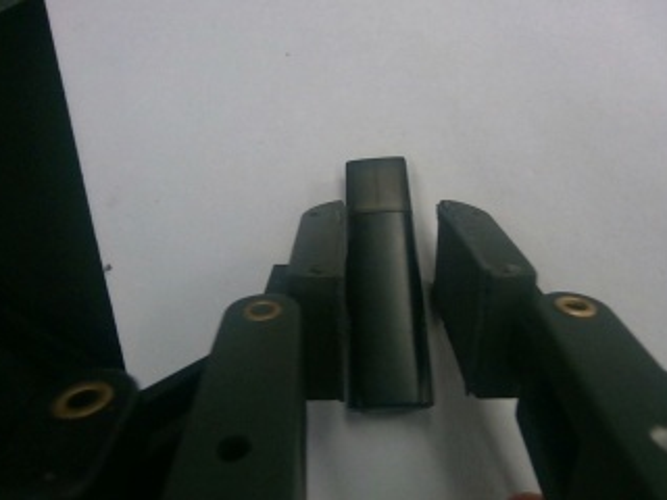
Query: distance camera the surface at (146, 205)
Result: ~13.1 centimeters
Query: What's the depth of the surface at (451, 28) in this frame?
Result: ~13.8 centimeters
Query: how far away is the surface at (171, 369) from the surface at (451, 28)
Result: ~12.7 centimeters
Query: The surface at (171, 78) nearer to the lens than the surface at (563, 134)?
Result: no
Query: For this image, determine the depth of the surface at (409, 371).
Result: ~9.0 centimeters
Query: In this image, which is closer: the surface at (171, 369) or the surface at (257, 90)?
Result: the surface at (171, 369)
Query: Estimate how far the surface at (171, 78) lies from the surface at (563, 134) in the physical scene.
Result: ~11.9 centimeters
